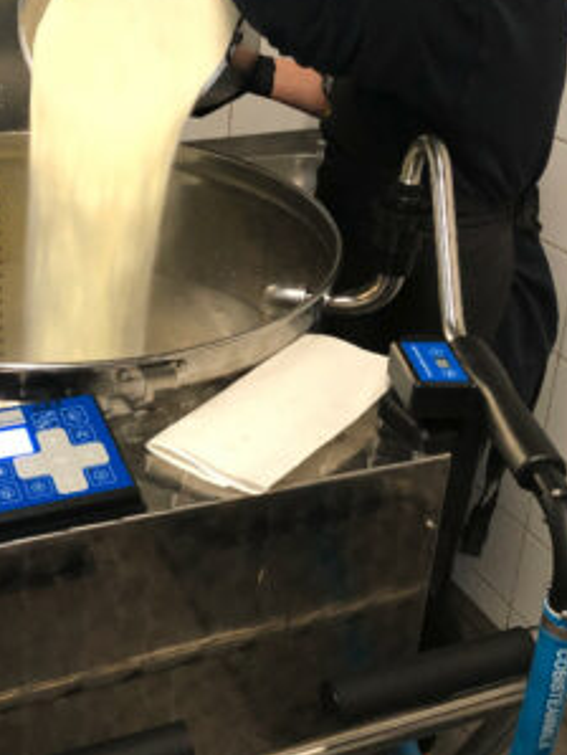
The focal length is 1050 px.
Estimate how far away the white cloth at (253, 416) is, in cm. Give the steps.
Edges: (180, 485), (376, 353)
Real size: about 18.2 cm
Size in the image = sqrt((376 - 180)^2 + (485 - 353)^2) = 236 px
Depth = focal length * real size / size in the image = 1050 * 18.2 / 236 = 81.0 cm
